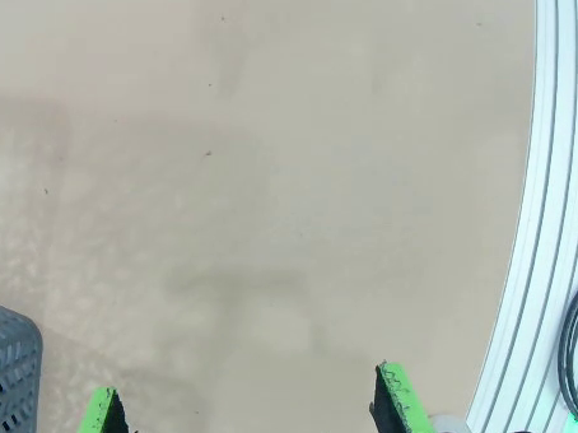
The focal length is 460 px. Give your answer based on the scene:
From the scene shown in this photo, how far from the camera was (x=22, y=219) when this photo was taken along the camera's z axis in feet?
0.903

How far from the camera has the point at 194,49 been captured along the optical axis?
278mm

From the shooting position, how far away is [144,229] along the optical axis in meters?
0.278

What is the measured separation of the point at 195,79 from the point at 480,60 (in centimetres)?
19.0

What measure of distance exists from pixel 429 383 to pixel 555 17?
43.2 centimetres

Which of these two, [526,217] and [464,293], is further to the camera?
[526,217]

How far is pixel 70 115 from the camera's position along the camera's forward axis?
27.6cm

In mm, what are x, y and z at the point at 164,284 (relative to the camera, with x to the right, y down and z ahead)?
(-77, 42, 279)

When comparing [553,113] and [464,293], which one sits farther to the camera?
[553,113]

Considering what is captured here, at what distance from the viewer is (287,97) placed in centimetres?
28.1

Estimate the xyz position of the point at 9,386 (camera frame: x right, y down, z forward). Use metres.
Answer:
(-0.170, 0.103, 0.232)

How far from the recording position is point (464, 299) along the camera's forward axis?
11.24 inches

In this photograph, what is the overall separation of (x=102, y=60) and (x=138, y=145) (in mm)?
65

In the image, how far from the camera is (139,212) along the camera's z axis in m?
0.278

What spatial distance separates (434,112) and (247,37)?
0.129 metres

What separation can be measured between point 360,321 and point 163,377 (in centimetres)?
13.3

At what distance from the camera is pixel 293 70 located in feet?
0.921

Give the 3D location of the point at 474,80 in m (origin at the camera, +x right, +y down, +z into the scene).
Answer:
(0.125, -0.091, 0.285)

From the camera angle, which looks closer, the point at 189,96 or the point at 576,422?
the point at 189,96

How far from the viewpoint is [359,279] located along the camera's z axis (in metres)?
0.283

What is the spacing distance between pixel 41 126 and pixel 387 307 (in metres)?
0.257
